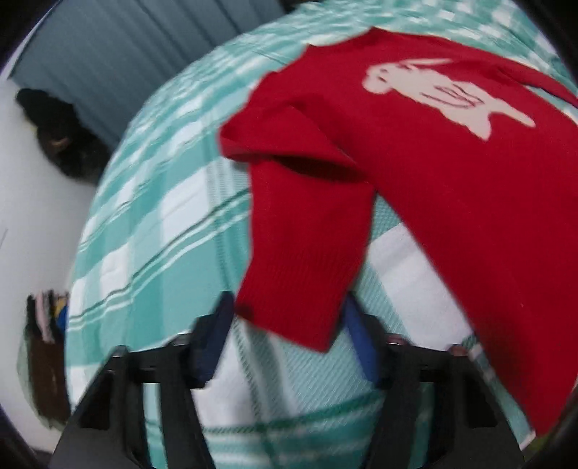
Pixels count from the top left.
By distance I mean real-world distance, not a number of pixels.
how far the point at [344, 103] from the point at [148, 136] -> It comes to 510 millimetres.
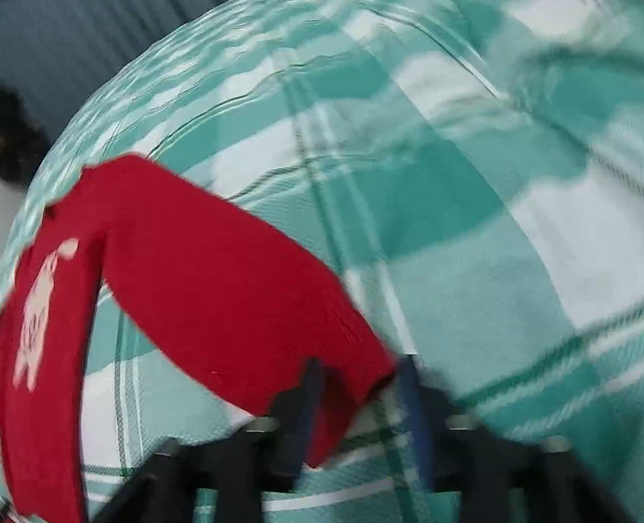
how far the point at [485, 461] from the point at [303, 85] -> It comes to 295 millimetres.
